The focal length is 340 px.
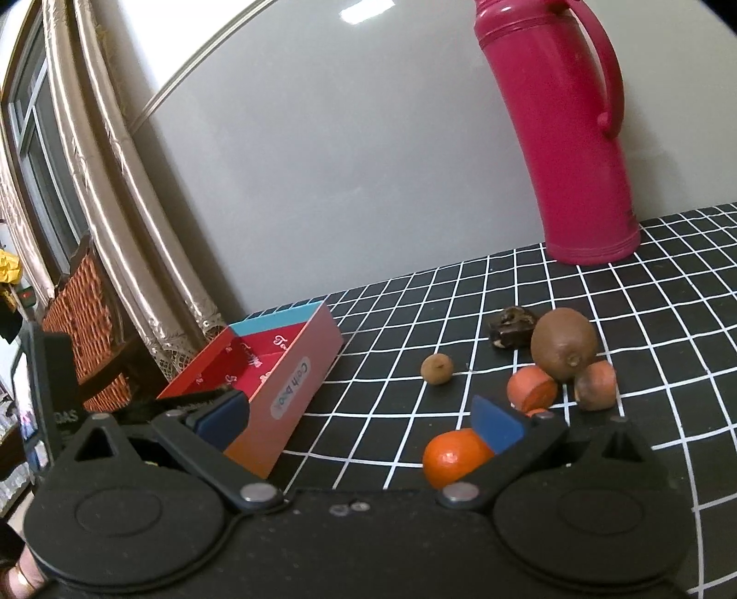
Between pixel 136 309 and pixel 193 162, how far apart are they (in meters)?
0.36

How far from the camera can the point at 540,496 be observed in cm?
5.0

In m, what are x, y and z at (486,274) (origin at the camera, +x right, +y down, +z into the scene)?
(0.160, -0.050, 0.419)

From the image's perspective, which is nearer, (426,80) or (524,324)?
(524,324)

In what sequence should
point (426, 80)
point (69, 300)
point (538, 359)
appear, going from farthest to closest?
point (69, 300) → point (426, 80) → point (538, 359)

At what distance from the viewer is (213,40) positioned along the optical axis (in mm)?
452

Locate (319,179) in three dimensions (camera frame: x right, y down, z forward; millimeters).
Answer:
(-70, -224, 542)

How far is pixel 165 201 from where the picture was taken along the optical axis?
2.311ft

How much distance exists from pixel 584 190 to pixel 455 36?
10.95 inches

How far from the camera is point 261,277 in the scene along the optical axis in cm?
70.1

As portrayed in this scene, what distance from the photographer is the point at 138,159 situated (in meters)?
0.58

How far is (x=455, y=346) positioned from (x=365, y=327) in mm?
142

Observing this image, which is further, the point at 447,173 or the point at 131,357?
the point at 131,357

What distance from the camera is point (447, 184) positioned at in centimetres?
46.8

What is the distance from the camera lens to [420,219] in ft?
1.68

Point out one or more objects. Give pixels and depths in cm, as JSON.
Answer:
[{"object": "white grid", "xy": [645, 323], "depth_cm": 21.4}, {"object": "orange", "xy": [454, 456], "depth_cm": 16.7}, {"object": "tall pink thermos", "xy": [562, 134], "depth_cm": 27.4}, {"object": "small brown round fruit", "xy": [436, 367], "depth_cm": 27.0}, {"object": "kiwi", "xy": [563, 343], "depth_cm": 19.8}, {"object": "dark shrivelled fruit", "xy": [511, 325], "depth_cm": 26.5}]

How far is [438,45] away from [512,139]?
17.1cm

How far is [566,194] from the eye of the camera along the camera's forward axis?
0.31m
